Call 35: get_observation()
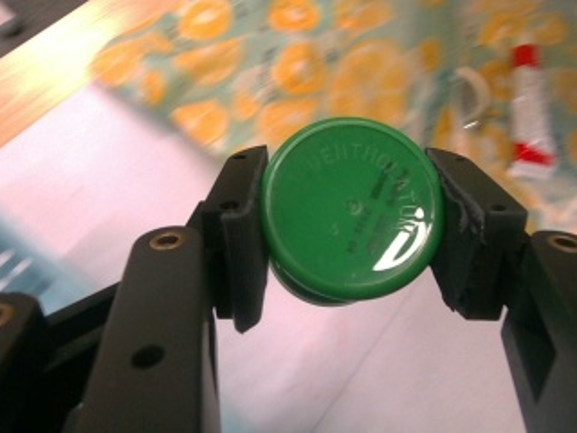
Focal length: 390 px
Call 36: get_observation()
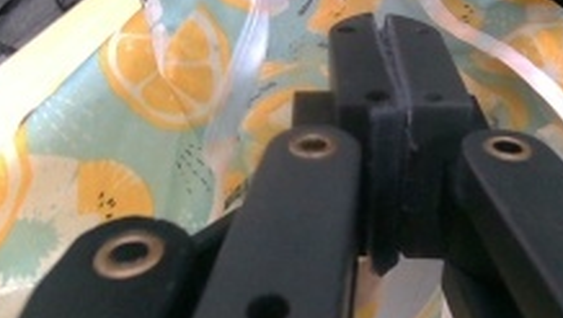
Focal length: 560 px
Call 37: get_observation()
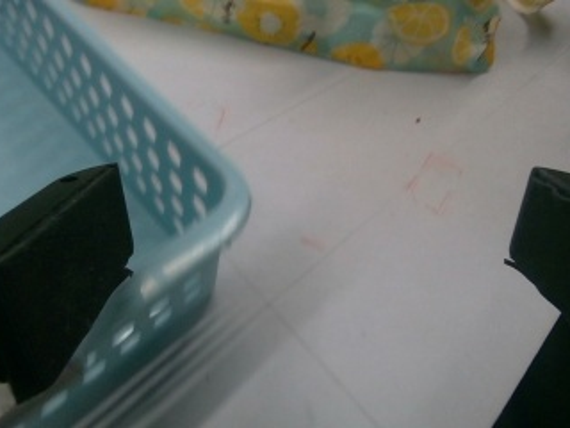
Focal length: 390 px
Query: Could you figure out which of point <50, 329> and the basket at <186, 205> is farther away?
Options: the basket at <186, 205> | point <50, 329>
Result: the basket at <186, 205>
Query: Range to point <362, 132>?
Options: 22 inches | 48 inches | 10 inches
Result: 10 inches
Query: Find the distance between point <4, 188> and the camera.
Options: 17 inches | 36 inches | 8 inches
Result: 8 inches
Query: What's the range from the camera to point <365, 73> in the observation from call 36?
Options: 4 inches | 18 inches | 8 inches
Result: 4 inches
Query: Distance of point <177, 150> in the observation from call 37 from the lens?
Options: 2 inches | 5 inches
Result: 5 inches
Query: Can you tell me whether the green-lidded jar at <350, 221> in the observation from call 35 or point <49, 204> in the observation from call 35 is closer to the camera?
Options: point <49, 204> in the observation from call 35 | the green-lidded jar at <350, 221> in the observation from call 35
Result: the green-lidded jar at <350, 221> in the observation from call 35
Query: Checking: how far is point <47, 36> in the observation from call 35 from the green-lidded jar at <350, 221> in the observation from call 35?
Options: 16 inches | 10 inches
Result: 16 inches
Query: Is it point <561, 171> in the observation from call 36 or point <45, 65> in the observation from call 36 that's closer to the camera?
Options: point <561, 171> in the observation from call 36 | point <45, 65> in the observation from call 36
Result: point <561, 171> in the observation from call 36
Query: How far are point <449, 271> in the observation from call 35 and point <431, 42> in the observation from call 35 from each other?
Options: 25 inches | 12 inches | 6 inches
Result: 12 inches
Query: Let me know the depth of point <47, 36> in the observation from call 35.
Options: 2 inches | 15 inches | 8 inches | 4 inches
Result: 15 inches
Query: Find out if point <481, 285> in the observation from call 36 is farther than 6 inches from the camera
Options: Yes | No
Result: No
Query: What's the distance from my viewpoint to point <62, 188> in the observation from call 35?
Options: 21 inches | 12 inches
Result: 12 inches
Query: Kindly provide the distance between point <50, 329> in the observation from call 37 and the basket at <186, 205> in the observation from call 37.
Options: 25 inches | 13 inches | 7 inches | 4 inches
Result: 4 inches
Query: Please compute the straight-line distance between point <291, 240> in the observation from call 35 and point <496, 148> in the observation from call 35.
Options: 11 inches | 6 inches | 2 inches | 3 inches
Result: 11 inches
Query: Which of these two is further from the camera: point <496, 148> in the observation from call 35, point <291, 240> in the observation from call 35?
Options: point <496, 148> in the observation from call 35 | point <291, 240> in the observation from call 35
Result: point <496, 148> in the observation from call 35
